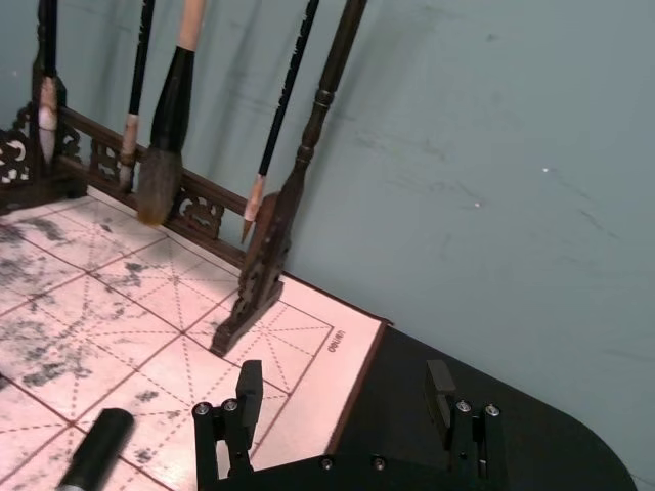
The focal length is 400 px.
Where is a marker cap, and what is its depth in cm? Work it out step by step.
Position in the image: (98, 452)
Edges: (80, 445), (116, 464)
Apparent size = sqrt((116 - 80)^2 + (464 - 445)^2) = 41 px
Actual size: about 2.1 cm
Depth = focal length * actual size / apparent size = 400 * 2.1 / 41 = 20.5 cm
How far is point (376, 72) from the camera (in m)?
0.36
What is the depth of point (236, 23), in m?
0.38
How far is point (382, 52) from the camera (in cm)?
35.4
